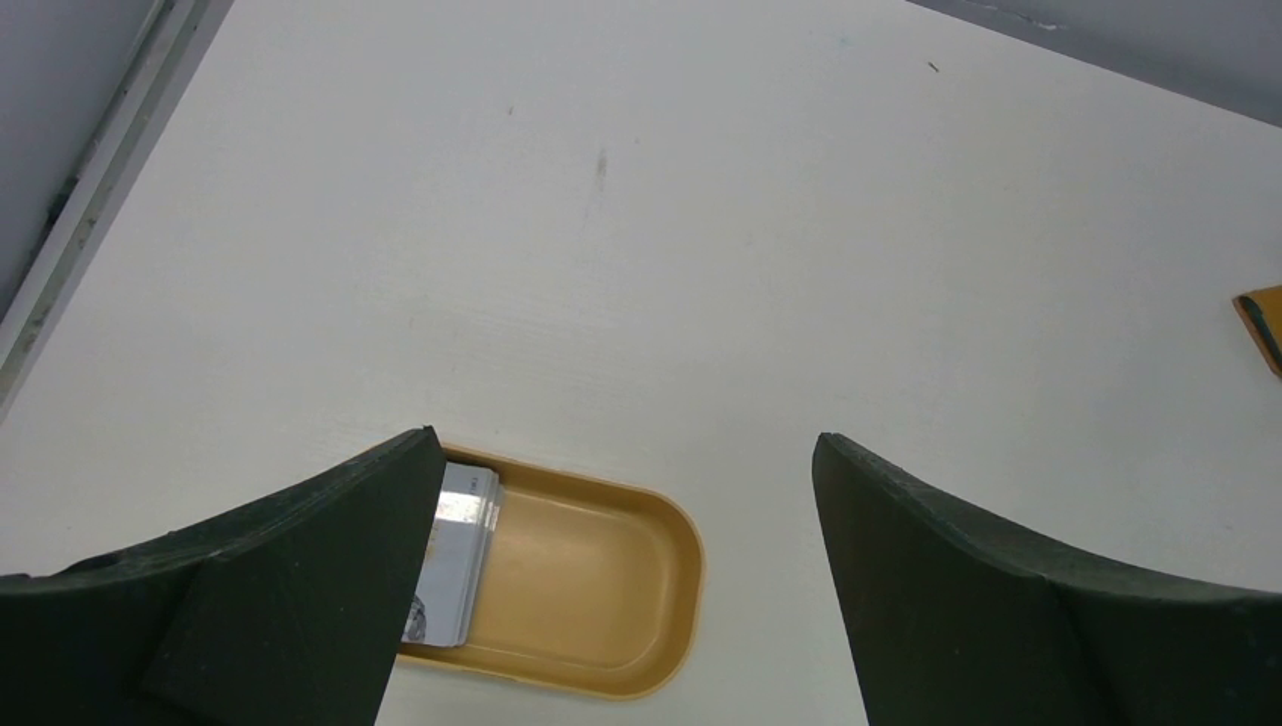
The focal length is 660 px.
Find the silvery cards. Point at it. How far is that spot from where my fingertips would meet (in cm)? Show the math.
Where the fingertips would meet: at (629, 443), depth: about 14.9 cm
Silvery cards: at (458, 537), depth: about 31.9 cm
Forward = object depth - fingertip depth = 31.9 - 14.9 = 17.0 cm
Right of the fingertips: about -8.9 cm
Down from the fingertips: about 6.5 cm
Straight-line distance = sqrt(forward^2 + right^2 + down^2) = sqrt(17.0^2 + (-8.9)^2 + 6.5^2) = 20.3 cm
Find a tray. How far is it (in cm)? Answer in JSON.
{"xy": [605, 598], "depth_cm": 35.7}
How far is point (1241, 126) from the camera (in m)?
0.633
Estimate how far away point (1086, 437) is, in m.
0.469
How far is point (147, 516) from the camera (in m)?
0.326
